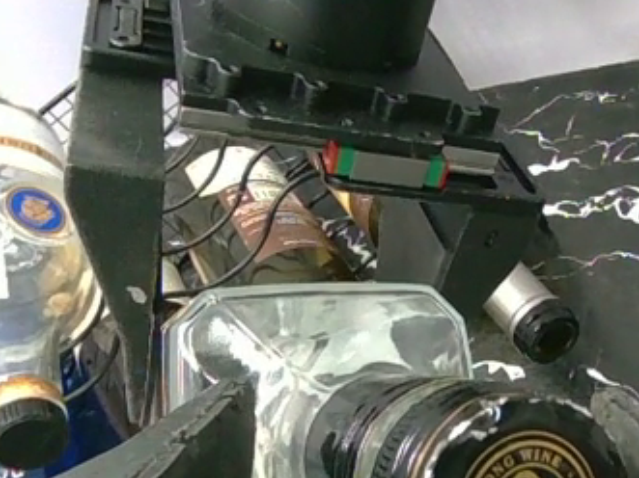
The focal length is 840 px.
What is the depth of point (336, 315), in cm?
16.8
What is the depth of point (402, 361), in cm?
16.7
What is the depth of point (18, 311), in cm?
35.3
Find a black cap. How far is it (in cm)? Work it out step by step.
Location: (27, 430)
Edges: (26, 398), (26, 469)
Apparent size = 469 - 398 = 71 px
True size ≈ 2.7 cm
Depth = focal length × true size / apparent size = 840 × 2.7 / 71 = 31.9 cm
